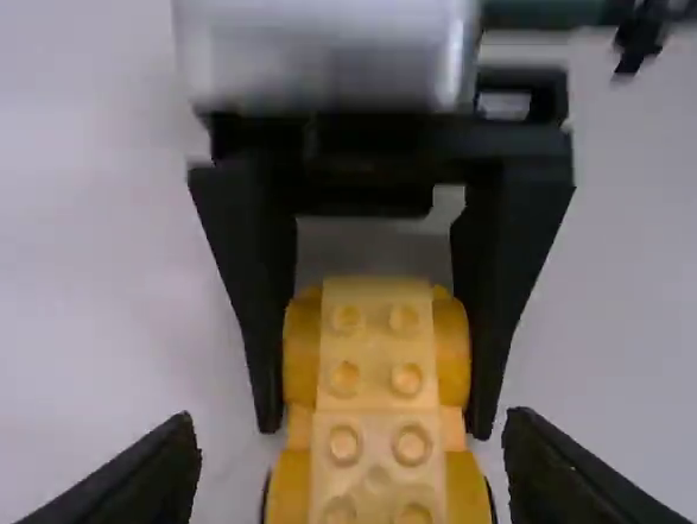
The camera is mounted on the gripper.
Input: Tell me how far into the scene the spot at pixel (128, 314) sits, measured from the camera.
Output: Around 17.6 cm.
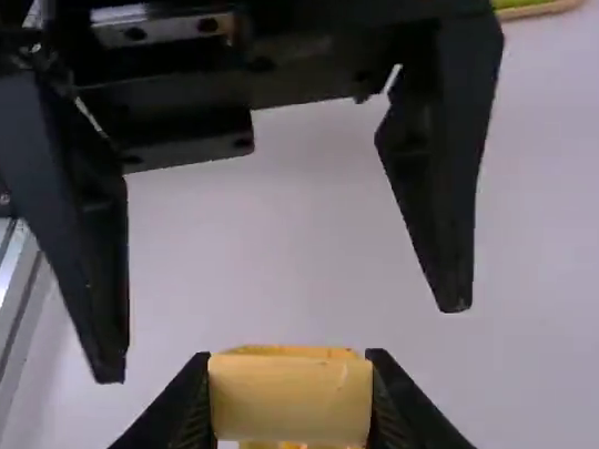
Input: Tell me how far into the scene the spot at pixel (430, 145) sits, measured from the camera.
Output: Around 12.5 cm.
